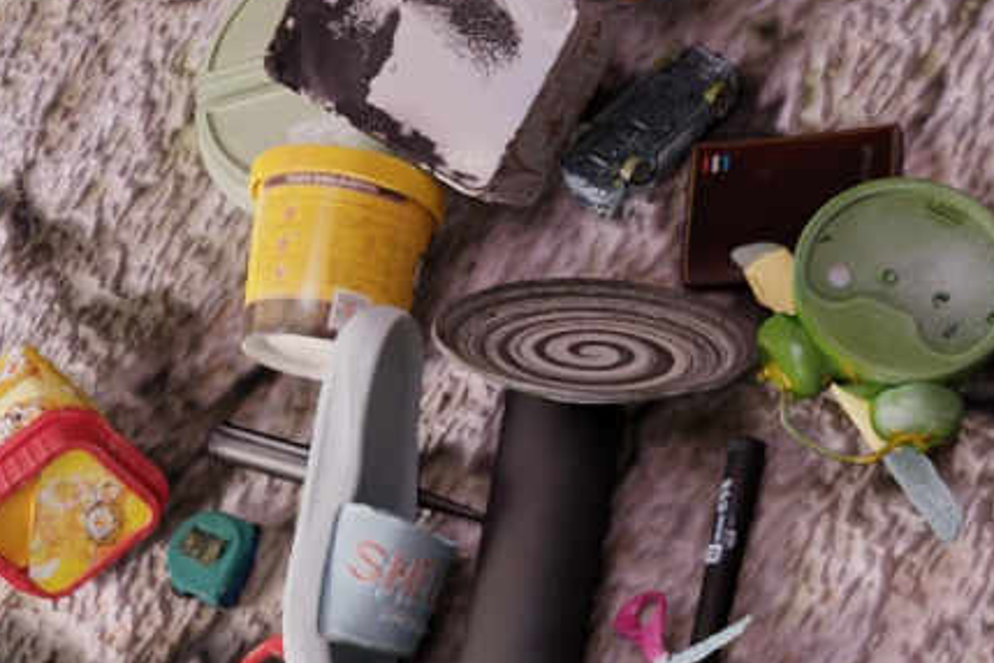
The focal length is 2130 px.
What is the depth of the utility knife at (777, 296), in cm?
113.2
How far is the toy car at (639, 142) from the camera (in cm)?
125.3
